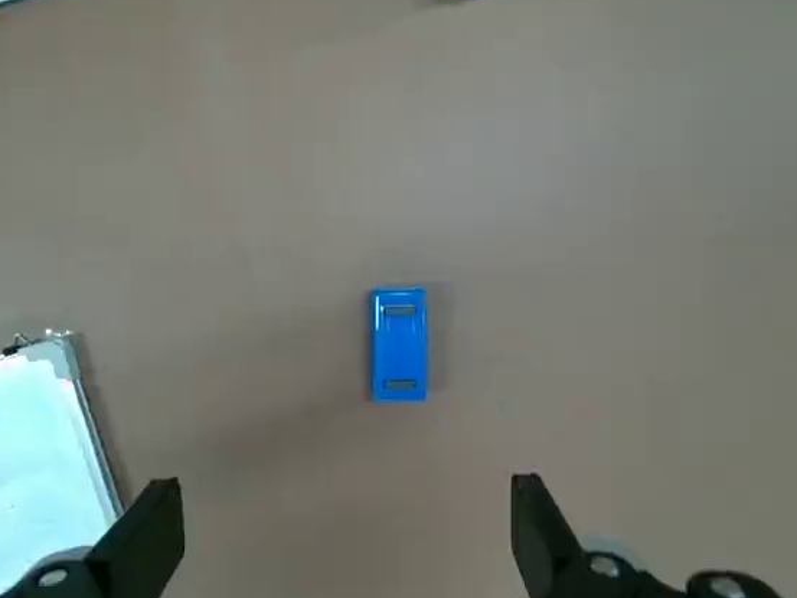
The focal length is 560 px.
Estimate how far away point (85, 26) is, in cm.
54.5
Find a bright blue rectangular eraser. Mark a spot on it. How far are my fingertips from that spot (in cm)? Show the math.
Where the fingertips would meet: pixel (351, 479), depth ≈ 15.6 cm
Bright blue rectangular eraser: pixel (398, 309), depth ≈ 52.1 cm
Forward = object depth - fingertip depth = 52.1 - 15.6 = 36.5 cm
Right of the fingertips ≈ 2.4 cm
Down from the fingertips ≈ -3.1 cm
Straight-line distance = sqrt(forward^2 + right^2 + down^2) = sqrt(36.5^2 + 2.4^2 + (-3.1)^2) = 36.7 cm
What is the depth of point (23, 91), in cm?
55.2
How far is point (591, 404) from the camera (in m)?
0.564
